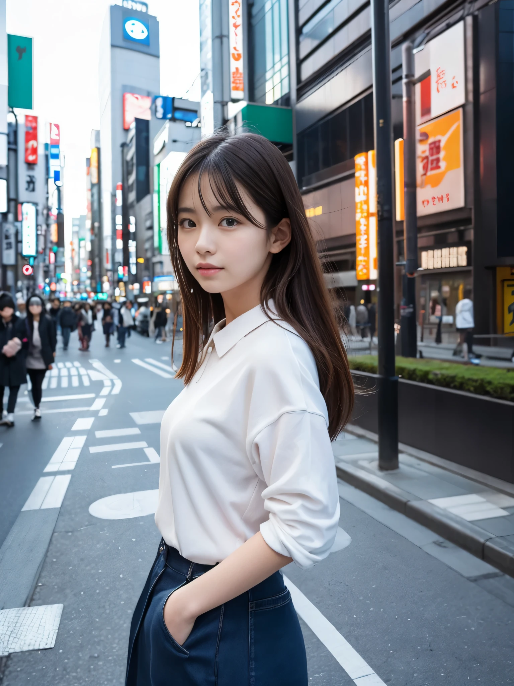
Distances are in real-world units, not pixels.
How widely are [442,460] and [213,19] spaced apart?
825 inches

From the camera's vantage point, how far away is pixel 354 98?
20.2 meters

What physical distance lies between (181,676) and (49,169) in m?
60.2

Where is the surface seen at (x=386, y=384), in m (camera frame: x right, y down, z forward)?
(1.29, 0.41, 5.77)

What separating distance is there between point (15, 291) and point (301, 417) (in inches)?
1458

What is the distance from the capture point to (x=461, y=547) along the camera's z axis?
13.4 ft

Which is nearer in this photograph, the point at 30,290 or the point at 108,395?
the point at 108,395

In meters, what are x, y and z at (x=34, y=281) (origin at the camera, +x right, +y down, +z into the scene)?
(-17.93, -4.97, 46.84)

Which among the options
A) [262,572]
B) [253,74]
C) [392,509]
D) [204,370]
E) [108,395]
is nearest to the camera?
[262,572]

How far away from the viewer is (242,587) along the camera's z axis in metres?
1.04

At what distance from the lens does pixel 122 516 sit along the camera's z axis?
4809 millimetres

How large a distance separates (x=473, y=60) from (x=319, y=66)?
7911 mm

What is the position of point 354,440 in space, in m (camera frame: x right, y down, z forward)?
(1.19, 1.19, 7.10)

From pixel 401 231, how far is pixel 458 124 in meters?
3.70

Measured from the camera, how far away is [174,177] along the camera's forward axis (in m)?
1.30

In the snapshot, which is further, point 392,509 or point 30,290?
point 30,290

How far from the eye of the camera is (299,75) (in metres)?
23.7

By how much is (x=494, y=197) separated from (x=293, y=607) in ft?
52.0

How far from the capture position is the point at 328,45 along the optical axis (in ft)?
69.7

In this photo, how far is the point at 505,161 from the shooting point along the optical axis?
1510cm

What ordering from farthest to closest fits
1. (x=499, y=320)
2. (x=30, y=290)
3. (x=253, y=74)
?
(x=30, y=290)
(x=253, y=74)
(x=499, y=320)

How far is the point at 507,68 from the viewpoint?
49.1ft

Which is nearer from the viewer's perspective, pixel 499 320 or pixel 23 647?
pixel 23 647
